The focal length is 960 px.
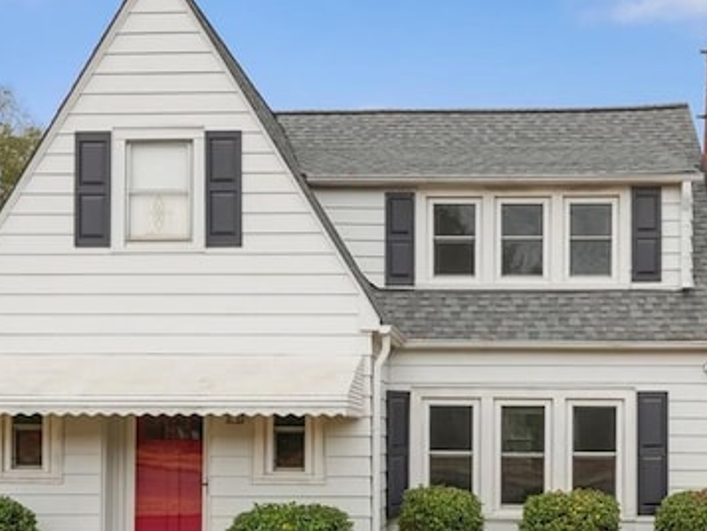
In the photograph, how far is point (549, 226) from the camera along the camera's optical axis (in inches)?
569

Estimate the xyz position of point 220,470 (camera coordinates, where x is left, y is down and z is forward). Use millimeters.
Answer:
(1625, 2521, 11834)

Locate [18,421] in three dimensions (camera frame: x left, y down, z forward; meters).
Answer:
(4.15, 1.93, 12.09)

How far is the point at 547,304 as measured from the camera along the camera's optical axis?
46.2ft

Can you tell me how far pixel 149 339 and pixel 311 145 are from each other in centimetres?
540

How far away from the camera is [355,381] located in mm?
11045

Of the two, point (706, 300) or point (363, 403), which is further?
point (706, 300)

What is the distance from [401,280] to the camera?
1460cm

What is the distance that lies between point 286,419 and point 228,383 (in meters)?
1.17

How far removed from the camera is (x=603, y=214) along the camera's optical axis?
47.2 ft

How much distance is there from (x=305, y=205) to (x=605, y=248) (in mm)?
5029

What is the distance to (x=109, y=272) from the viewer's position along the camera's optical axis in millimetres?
12195

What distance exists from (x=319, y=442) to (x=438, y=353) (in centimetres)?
280

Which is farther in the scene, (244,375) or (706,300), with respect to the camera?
(706,300)

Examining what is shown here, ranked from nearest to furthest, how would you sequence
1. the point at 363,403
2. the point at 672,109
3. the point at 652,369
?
the point at 363,403 → the point at 652,369 → the point at 672,109

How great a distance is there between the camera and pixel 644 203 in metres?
14.1

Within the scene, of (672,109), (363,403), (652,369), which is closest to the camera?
(363,403)

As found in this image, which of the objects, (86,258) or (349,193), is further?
(349,193)

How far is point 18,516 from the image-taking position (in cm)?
1135

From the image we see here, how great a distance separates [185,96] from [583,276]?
6.41m

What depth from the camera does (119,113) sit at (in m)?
12.2

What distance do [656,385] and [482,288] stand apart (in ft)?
9.56

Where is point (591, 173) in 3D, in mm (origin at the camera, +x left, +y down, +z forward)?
(-3515, -1361, 14008)
